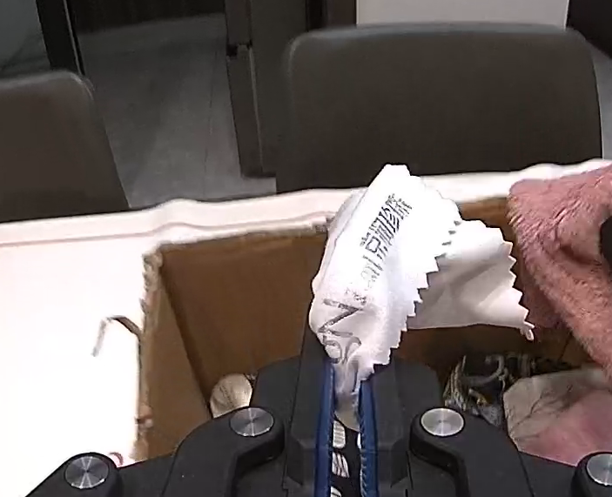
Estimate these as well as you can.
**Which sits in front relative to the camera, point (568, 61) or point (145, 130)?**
Point (568, 61)

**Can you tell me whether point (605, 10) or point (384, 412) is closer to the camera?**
Point (384, 412)

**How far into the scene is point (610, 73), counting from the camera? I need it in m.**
Approx. 2.35 meters

